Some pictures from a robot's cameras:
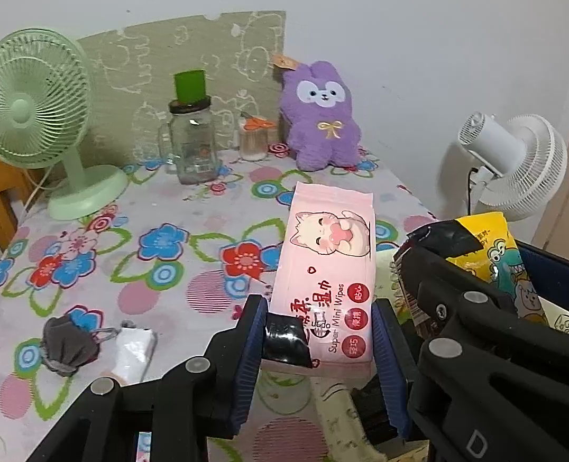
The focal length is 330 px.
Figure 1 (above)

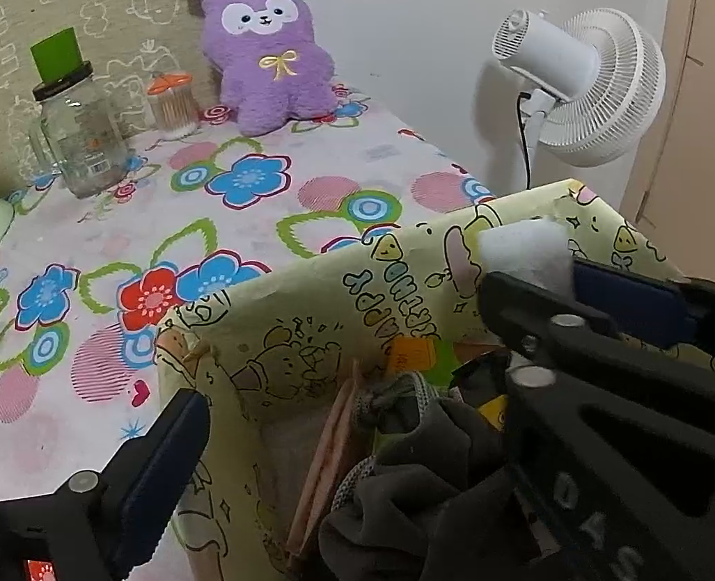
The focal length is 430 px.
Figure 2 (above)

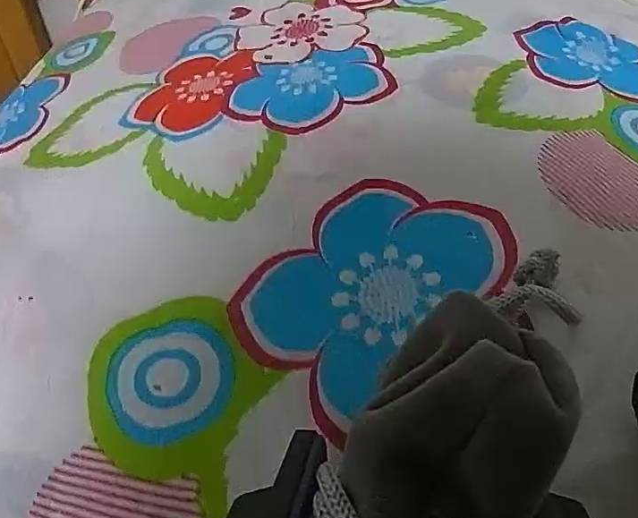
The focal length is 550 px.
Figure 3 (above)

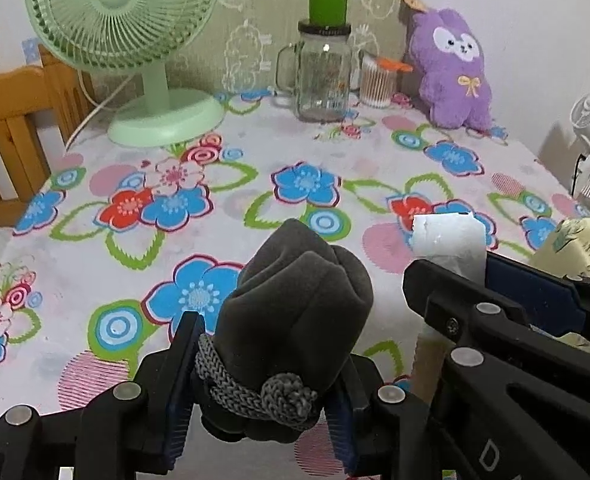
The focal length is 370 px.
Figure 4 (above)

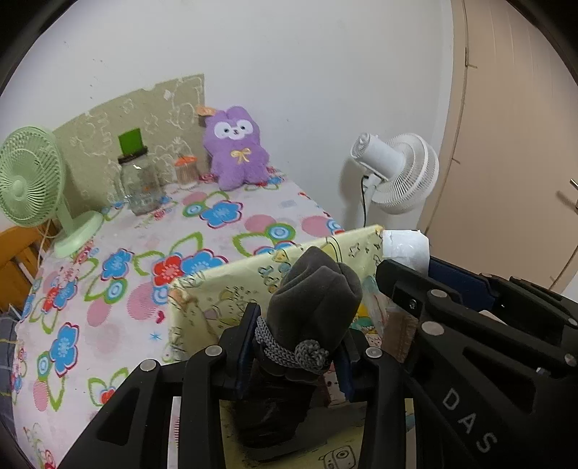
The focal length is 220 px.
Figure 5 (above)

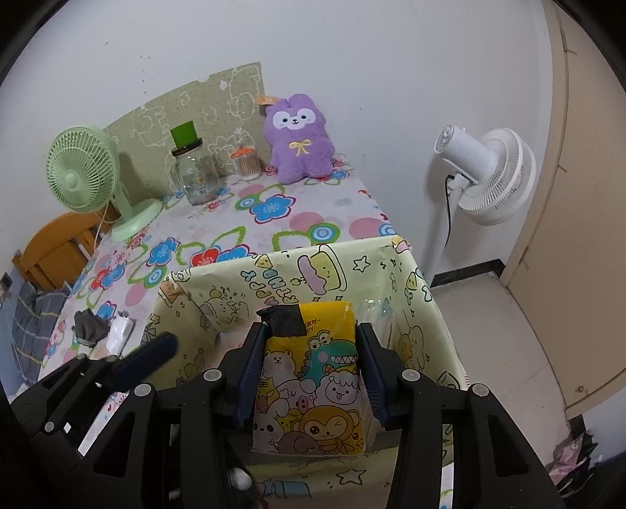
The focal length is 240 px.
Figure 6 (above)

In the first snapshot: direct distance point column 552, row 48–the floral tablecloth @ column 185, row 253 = 1.137 m
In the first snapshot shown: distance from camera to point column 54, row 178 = 0.591 m
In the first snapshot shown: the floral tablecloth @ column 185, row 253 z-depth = 0.400 m
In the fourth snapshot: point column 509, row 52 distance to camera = 0.586 m
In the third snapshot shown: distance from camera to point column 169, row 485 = 0.126 m
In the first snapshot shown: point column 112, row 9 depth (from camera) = 0.439 m
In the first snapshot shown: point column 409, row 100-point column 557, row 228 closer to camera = point column 409, row 100
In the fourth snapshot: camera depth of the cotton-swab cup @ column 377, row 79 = 0.529 m
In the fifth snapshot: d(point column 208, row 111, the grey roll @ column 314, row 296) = 0.552 m
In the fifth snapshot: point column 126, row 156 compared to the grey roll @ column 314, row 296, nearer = the grey roll @ column 314, row 296
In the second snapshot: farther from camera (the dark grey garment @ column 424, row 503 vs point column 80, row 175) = point column 80, row 175
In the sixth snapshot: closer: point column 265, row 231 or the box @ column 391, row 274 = the box @ column 391, row 274
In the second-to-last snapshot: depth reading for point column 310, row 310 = 0.077 m
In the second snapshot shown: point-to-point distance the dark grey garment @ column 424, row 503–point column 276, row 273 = 0.094 m
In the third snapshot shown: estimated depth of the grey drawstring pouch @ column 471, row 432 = 0.074 m
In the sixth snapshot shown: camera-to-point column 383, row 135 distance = 0.561 m
